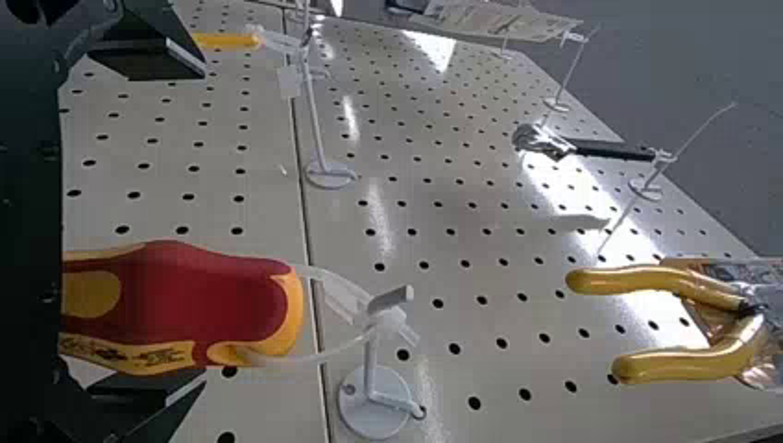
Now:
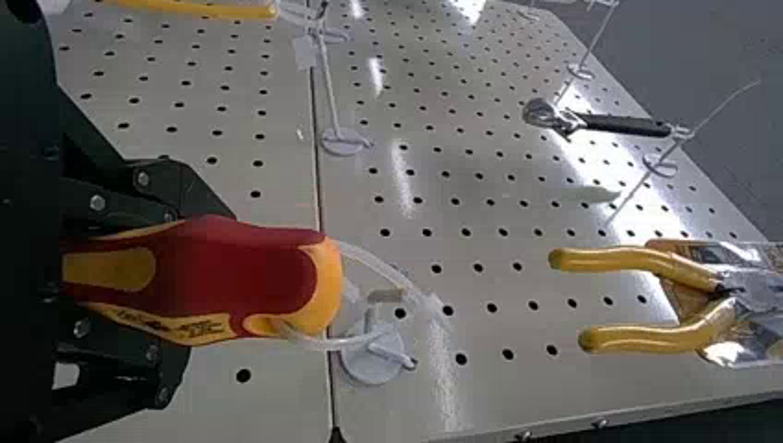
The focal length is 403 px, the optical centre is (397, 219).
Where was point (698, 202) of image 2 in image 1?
[689, 224]
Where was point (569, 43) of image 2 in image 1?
[542, 80]
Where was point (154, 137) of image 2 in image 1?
[123, 174]
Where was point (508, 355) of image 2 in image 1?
[526, 395]
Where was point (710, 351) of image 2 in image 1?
[750, 375]
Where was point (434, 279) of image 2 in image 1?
[437, 315]
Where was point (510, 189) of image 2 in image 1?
[505, 217]
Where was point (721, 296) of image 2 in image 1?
[746, 314]
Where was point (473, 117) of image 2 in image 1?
[460, 148]
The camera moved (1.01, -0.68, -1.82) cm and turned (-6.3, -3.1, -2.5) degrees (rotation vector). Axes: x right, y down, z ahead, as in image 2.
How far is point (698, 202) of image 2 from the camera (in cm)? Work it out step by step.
Same point in image 1: (689, 224)
Lens distortion: small
Without the rotation = (689, 224) rotated by (6.3, 3.1, 2.5) degrees = (725, 193)
Shift in x = 725 - 698 = 27 px
Pixels from centre = 725 - 397 = 328 px
Depth = (focal length * move right - pixels from centre * move ahead) / shift = (403 * 1.01 - 328 * (-1.82)) / 27 = (407.03 - (-596.96)) / 27 = 1003.99 / 27 = 37.2 cm
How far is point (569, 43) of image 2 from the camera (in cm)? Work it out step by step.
Same point in image 1: (542, 80)
Lens distortion: small
Without the rotation = (542, 80) rotated by (6.3, 3.1, 2.5) degrees = (582, 32)
Shift in x = 582 - 569 = 13 px
Pixels from centre = 582 - 397 = 185 px
Depth = (focal length * move right - pixels from centre * move ahead) / shift = (403 * 1.01 - 185 * (-1.82)) / 13 = (407.03 - (-336.7)) / 13 = 743.73 / 13 = 57.2 cm
